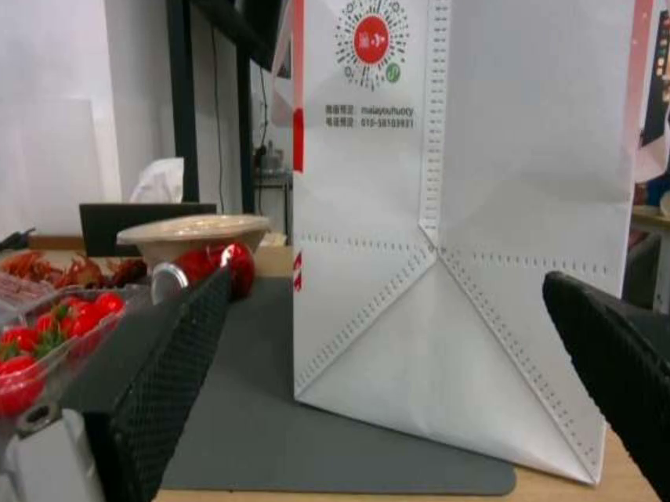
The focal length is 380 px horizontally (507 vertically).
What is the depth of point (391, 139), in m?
0.236
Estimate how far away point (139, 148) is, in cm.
88.2
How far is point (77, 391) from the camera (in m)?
0.072
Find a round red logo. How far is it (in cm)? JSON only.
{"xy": [371, 37], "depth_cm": 23.2}
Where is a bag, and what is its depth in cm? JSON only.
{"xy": [462, 214], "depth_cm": 22.4}
